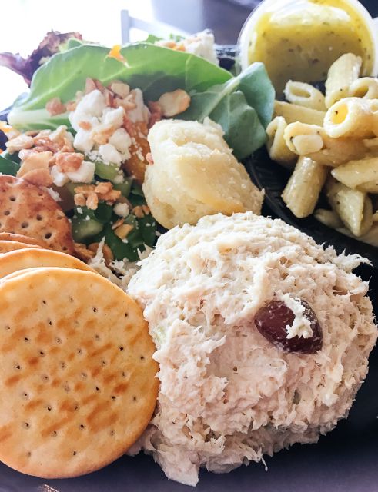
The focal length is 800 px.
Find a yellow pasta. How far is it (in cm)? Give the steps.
Position in the image: (304, 187)
Edge pixels: (296, 216), (312, 161)
Size in pixels = sqrt((312 - 296)^2 + (216 - 161)^2) = 57 px
True size ≈ 2.6 cm
Depth = focal length * true size / size in pixels = 800 * 2.6 / 57 = 36.5 cm
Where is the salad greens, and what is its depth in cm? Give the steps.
Position in the image: (154, 81)
Edge pixels: (34, 77), (272, 100)
Size in pixels = sqrt((272 - 34)^2 + (100 - 77)^2) = 239 px
True size ≈ 12.0 cm
Depth = focal length * true size / size in pixels = 800 * 12.0 / 239 = 40.2 cm
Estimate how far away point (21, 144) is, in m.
0.383
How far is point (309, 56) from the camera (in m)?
0.436
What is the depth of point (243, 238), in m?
0.312
